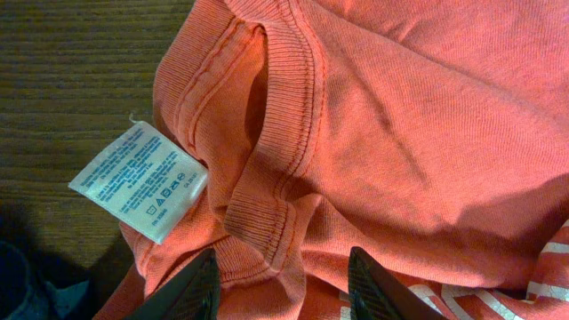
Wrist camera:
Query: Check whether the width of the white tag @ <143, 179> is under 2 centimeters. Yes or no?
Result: no
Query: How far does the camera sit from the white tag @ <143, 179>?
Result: The camera is 101 millimeters from the white tag @ <143, 179>.
